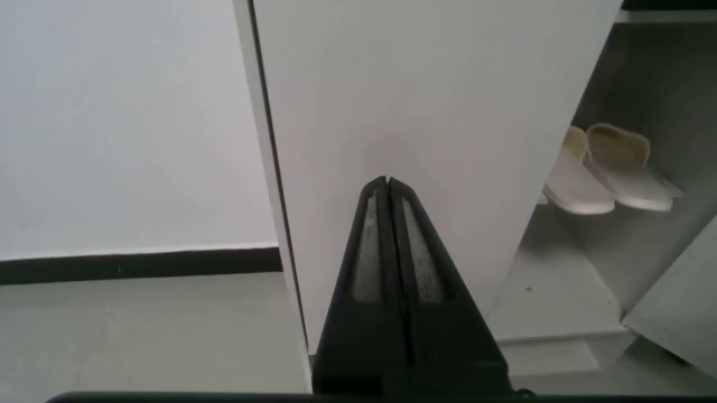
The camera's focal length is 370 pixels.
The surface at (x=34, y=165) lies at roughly 665 millimetres from the camera.
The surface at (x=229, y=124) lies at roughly 639 millimetres from the camera.
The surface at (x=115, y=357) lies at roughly 732 millimetres from the camera.
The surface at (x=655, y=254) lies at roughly 552 millimetres from the camera.
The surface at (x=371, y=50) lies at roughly 271 millimetres from the camera.
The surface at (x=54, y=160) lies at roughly 661 millimetres from the camera.
